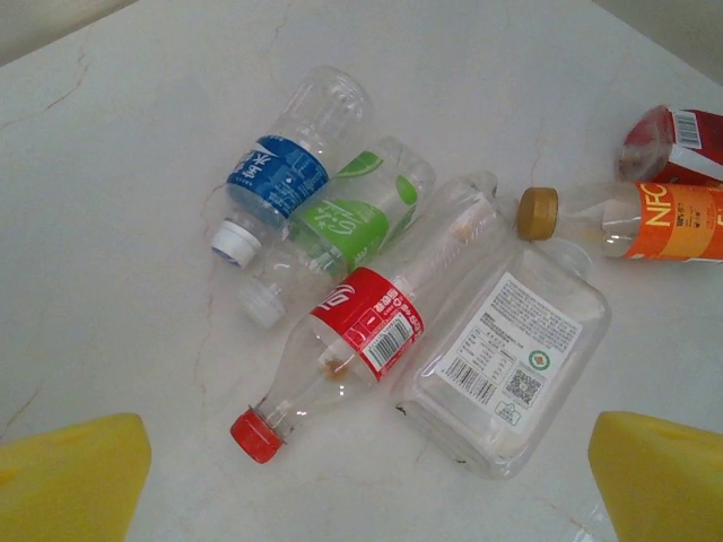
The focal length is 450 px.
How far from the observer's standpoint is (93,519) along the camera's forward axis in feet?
0.25

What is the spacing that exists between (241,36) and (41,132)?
0.645 feet

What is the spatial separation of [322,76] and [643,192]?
247 millimetres

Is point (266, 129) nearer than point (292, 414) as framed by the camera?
No

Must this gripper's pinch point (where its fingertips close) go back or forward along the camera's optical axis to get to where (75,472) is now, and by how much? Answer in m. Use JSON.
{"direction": "back", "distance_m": 0.021}

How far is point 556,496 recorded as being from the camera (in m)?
0.29

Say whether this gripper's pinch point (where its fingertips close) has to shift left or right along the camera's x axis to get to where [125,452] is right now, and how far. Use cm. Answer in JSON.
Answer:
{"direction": "left", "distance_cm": 4.8}

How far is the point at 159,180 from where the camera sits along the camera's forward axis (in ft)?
1.18

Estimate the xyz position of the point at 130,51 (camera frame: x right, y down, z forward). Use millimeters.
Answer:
(-216, -204, 410)

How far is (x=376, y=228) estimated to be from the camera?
29.8 centimetres

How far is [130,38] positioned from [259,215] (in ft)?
0.86

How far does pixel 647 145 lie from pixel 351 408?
1.006 ft

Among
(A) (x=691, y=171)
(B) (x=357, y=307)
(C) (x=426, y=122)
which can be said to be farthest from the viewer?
(C) (x=426, y=122)

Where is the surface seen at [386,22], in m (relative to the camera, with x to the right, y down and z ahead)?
(0.025, -0.252, 0.447)

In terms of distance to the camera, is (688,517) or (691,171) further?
(691,171)

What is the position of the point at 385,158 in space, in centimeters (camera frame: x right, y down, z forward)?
(1.7, -7.9, 31.4)

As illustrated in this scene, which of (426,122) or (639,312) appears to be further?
(426,122)

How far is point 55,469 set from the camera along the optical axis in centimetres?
6.8

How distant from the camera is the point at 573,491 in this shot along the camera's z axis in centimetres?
28.8

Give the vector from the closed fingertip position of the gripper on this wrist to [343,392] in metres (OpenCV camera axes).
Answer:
(-0.013, 0.042, 0.186)

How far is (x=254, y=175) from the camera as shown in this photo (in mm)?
296

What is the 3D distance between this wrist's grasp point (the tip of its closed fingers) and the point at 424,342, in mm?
193

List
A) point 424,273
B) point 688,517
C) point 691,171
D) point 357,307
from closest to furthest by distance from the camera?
point 688,517 < point 357,307 < point 424,273 < point 691,171

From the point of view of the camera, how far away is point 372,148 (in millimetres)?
322

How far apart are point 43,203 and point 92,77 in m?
0.13

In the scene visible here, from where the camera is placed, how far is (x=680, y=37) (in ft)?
1.65

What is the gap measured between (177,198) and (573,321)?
11.98 inches
